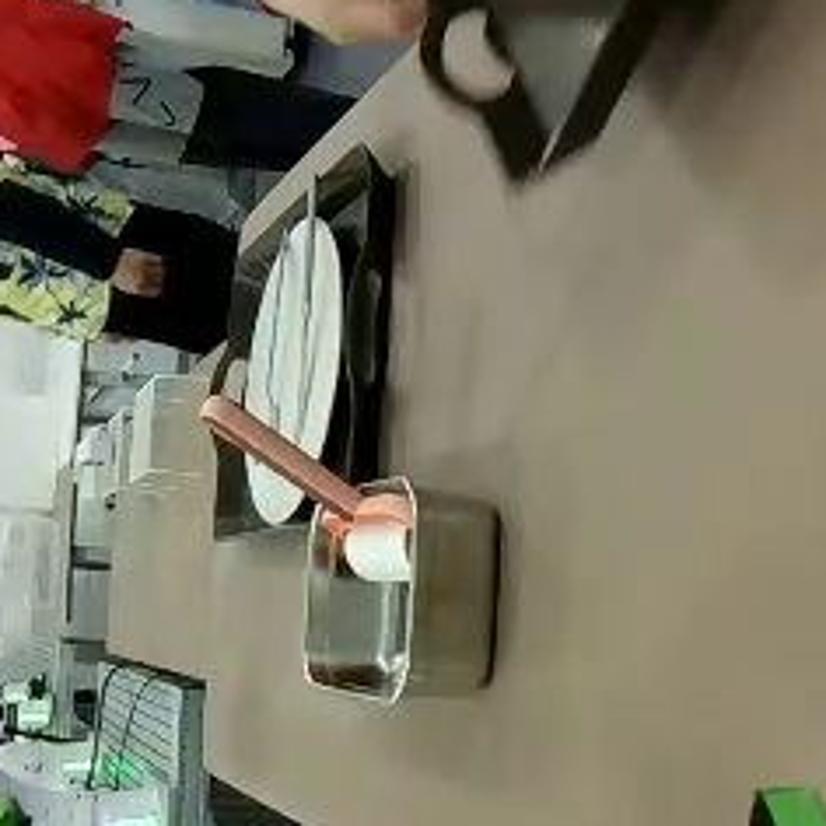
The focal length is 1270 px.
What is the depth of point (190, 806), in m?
2.173
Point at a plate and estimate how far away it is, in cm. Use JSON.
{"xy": [299, 309], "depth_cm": 104.0}
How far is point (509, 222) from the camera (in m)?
0.736
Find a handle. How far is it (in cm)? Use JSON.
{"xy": [239, 428], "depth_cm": 72.2}
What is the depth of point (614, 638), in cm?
59.1
